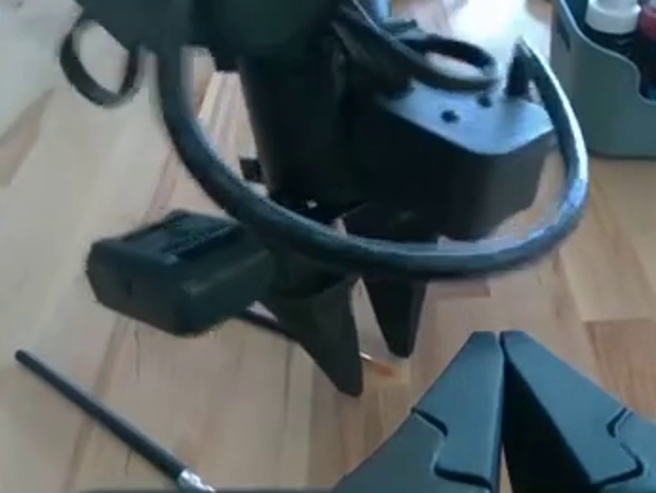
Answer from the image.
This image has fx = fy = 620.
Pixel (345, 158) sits 21.2 centimetres from the camera.
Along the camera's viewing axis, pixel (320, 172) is 21.5 centimetres out.
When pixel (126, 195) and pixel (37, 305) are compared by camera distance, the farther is pixel (126, 195).
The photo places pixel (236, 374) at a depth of 29.0 centimetres.
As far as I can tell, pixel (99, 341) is 31.0 centimetres from the camera.
